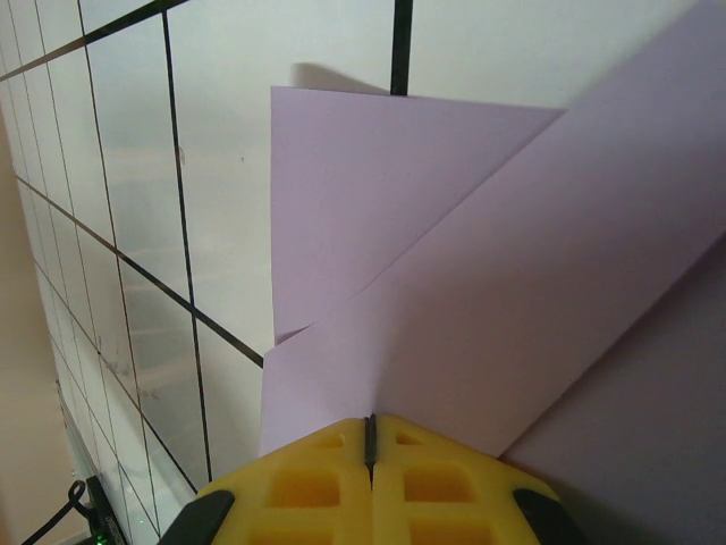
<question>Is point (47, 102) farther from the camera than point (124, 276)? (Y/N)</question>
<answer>Y</answer>
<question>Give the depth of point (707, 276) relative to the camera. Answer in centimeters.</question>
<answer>4.8</answer>
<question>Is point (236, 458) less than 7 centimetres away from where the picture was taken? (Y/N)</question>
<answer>N</answer>
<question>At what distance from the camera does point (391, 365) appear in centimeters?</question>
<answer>8.9</answer>
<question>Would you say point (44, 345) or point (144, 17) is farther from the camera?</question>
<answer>point (44, 345)</answer>
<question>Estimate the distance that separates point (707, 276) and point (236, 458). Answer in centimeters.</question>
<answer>15.7</answer>
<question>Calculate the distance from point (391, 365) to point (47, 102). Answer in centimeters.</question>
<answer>33.0</answer>
